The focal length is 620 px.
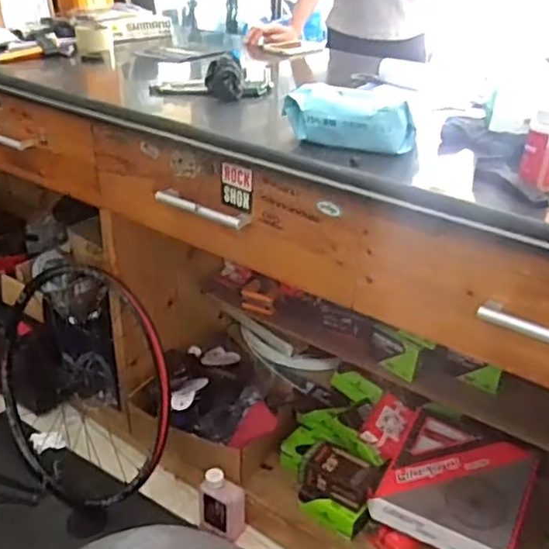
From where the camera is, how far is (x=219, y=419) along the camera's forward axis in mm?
1357

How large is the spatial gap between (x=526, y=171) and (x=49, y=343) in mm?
1240

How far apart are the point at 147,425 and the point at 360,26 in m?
1.406

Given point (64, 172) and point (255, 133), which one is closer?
point (255, 133)

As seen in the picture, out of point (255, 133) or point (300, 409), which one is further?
point (300, 409)

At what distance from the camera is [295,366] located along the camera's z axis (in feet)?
5.020

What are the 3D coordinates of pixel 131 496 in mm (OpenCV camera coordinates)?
(-330, 513, 1415)

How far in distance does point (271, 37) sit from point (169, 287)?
75.5cm

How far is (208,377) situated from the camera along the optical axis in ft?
4.662

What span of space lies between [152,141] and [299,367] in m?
0.702

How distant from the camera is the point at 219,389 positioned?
1398mm

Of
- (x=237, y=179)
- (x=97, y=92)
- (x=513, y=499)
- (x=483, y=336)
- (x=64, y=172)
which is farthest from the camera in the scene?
(x=97, y=92)

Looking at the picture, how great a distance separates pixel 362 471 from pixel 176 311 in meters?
0.614

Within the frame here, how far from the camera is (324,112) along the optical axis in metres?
0.879

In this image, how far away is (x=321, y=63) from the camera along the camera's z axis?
216.0 cm

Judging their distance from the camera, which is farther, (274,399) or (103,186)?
(274,399)

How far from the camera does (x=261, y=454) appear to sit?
54.74 inches

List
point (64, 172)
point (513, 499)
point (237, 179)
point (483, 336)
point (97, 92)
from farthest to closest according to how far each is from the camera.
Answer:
point (97, 92) → point (64, 172) → point (513, 499) → point (237, 179) → point (483, 336)

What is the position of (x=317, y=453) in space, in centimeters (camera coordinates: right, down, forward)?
(8.8, 36.7, 125.8)

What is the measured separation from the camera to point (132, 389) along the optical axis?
1.462 m

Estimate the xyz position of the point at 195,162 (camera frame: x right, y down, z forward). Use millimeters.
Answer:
(-131, -184, 1031)

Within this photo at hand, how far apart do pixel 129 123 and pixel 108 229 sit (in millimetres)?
287

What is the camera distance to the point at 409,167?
884 mm
